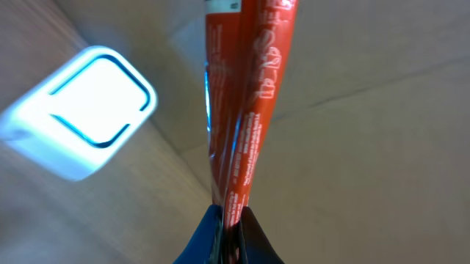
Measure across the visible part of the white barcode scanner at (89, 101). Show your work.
True size ≈ 14.9 cm
Edges: (32, 159), (128, 63)
Apparent size = √((128 − 32)² + (159 − 63)²) = 136 px
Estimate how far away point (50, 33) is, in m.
0.296
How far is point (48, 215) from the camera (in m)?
0.247
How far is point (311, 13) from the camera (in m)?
0.216
